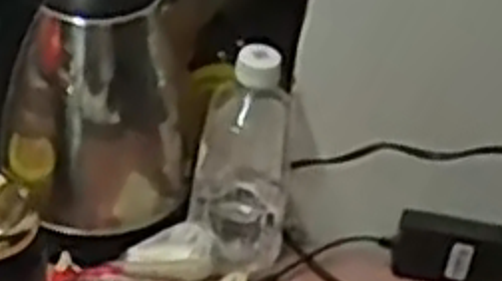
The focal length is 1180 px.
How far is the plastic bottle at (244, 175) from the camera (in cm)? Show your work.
Opposite edges: (253, 43), (229, 273)
True size ≈ 16.9 cm
Size in the image = √((253 − 229)² + (273 − 43)²) = 231 px
Distance = focal length × true size ÷ size in the image = 1180 × 16.9 ÷ 231 = 86.3 cm
